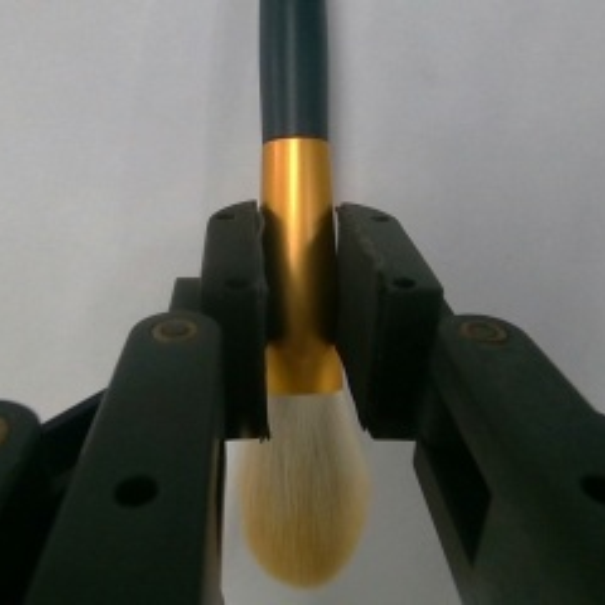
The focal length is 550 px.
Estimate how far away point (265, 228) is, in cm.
10.2
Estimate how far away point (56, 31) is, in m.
0.120
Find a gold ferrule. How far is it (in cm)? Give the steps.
Location: (298, 200)
Opposite edges: (298, 139), (305, 391)
Apparent span = √((305 - 298)² + (391 - 139)²) = 252 px
Physical span ≈ 4.6 cm
Depth = focal length × physical span / apparent span = 550 × 4.6 / 252 = 10.0 cm
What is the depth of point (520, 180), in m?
0.118
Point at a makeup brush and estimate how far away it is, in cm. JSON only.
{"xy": [301, 477], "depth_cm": 9.4}
